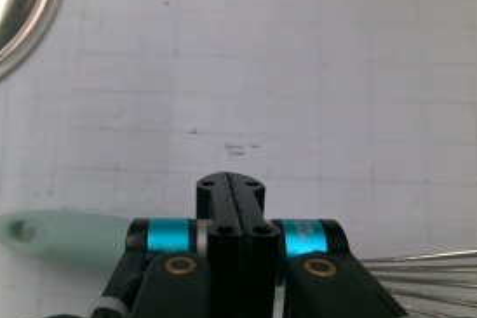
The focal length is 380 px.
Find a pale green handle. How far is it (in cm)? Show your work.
Pixel: (75, 238)
Edge pixels: (56, 261), (62, 211)
Apparent span = √((62 − 56)² + (261 − 211)²) = 50 px
True span ≈ 2.1 cm
Depth = focal length × true span ÷ apparent span = 380 × 2.1 ÷ 50 = 16.0 cm
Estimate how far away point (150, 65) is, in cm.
18.7
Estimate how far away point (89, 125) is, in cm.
18.3
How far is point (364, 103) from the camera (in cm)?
17.9
